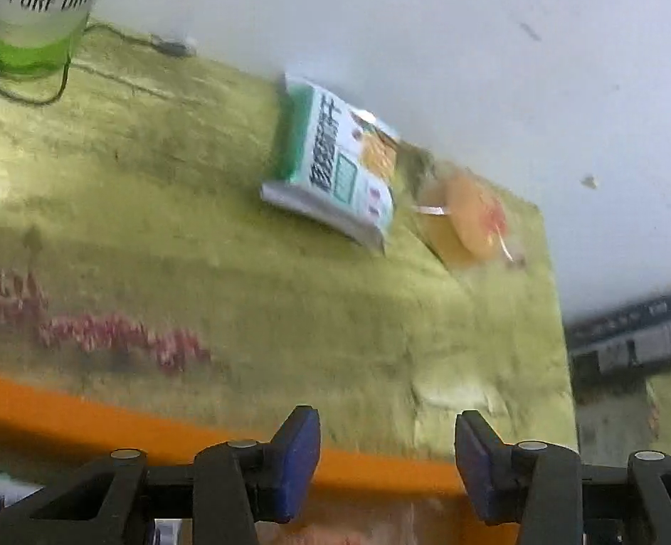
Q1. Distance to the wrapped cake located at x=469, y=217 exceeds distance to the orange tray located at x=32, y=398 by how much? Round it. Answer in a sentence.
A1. From the viewpoint, the wrapped cake located at x=469, y=217 is farther than the orange tray located at x=32, y=398 by approximately 21 cm.

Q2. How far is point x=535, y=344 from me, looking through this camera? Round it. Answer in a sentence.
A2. The depth of point x=535, y=344 is 45 cm.

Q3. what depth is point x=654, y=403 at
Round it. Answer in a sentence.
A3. The camera is separated from point x=654, y=403 by 77 cm.

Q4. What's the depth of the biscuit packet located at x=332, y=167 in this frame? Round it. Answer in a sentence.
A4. Judging by eye, the biscuit packet located at x=332, y=167 is 32 cm from the camera.

